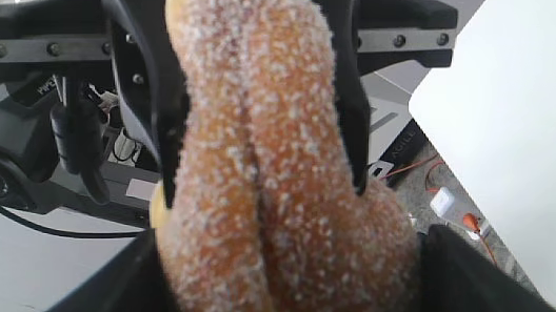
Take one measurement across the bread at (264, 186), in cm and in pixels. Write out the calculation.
Real size ≈ 3.6 cm
Edges: (155, 233), (346, 152)
Size in pixels = sqrt((346 - 155)^2 + (233 - 152)^2) = 207 px
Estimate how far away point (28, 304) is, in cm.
244.7
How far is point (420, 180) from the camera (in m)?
1.826
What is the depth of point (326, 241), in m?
0.084
